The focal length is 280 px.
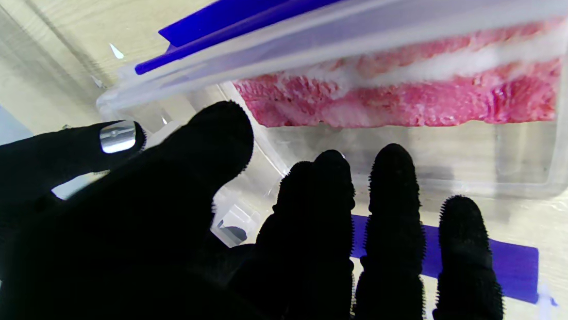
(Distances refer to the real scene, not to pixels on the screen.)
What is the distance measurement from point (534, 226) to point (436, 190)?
5.3cm

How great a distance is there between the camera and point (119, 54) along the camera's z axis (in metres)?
0.22

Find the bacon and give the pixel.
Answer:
(402, 97)

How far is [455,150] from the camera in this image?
14.0cm

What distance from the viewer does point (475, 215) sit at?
11.4 cm

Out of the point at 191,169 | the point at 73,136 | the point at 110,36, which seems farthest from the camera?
the point at 110,36

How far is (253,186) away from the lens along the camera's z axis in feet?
0.85

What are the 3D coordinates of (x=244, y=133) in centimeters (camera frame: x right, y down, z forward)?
(-1.2, -0.8, 8.2)

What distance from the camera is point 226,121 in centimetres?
8.0

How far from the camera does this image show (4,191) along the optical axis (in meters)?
0.12

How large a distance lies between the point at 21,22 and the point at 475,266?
0.39 metres

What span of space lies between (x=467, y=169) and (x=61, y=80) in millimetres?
389

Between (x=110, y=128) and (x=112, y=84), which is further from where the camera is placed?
(x=112, y=84)

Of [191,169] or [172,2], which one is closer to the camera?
[191,169]

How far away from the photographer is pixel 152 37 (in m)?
0.19

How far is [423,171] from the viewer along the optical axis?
0.16m

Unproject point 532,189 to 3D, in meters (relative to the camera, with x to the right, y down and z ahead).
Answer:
(0.123, 0.015, 0.136)
